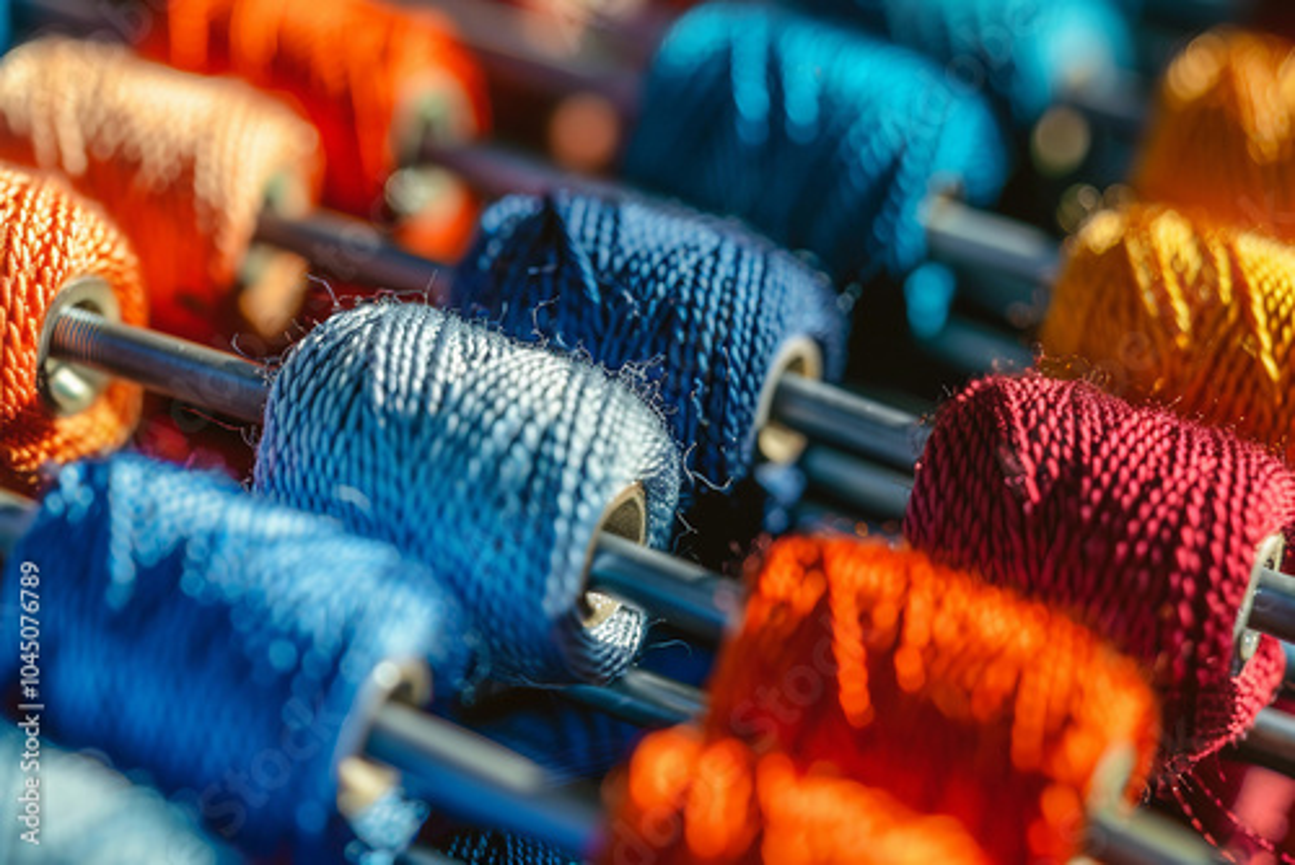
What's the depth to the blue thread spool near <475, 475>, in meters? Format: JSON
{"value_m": 0.286}
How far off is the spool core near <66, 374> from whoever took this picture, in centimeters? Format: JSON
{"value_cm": 32.6}
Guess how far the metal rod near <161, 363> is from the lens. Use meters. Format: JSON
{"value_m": 0.314}
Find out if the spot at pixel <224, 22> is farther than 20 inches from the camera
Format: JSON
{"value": false}
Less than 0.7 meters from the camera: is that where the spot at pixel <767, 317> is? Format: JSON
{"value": true}
